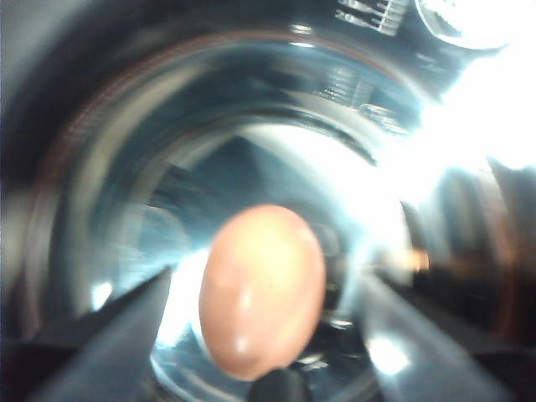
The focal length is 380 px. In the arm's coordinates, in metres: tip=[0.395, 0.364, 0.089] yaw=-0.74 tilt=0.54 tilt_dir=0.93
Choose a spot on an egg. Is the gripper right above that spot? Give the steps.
Egg: at (262, 291)
Spot straight below the gripper: (274, 272)
Offset right in the image ~ -0.003 m
Offset up in the image ~ -0.006 m
Image right, in the arm's axes = (cos(yaw), sin(yaw)) = (cos(-0.74), sin(-0.74)) = (0.738, -0.674)
Image up, in the arm's axes = (-sin(yaw), cos(yaw)) = (0.674, 0.738)
Move = offset right * image right + offset up * image up = -0.003 * (0.738, -0.674) + (-0.006) * (0.674, 0.738) = (-0.006, -0.002) m
Goal = tip + move = (0.395, 0.364) + (-0.006, -0.002) = (0.389, 0.362) m
Distance to move = sqrt((-0.006)**2 + (-0.002)**2) = 0.006 m
Lined up (within 0.02 m)? 0.006 < 0.02, so yes
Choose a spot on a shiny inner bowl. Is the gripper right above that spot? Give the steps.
Shiny inner bowl: at (151, 167)
Spot straight below the gripper: (274, 272)
Offset right in the image ~ -0.061 m
Offset up in the image ~ 0.046 m
Image right, in the arm's axes = (cos(yaw), sin(yaw)) = (cos(-0.74), sin(-0.74)) = (0.738, -0.674)
Image up, in the arm's axes = (-sin(yaw), cos(yaw)) = (0.674, 0.738)
Move = offset right * image right + offset up * image up = -0.061 * (0.738, -0.674) + 0.046 * (0.674, 0.738) = (-0.014, 0.075) m
Goal = tip + move = (0.395, 0.364) + (-0.014, 0.075) = (0.381, 0.439) m
Distance to move = sqrt((-0.014)**2 + 0.075**2) = 0.076 m
Lined up (within 0.02 m)? 0.076 >= 0.02, so no
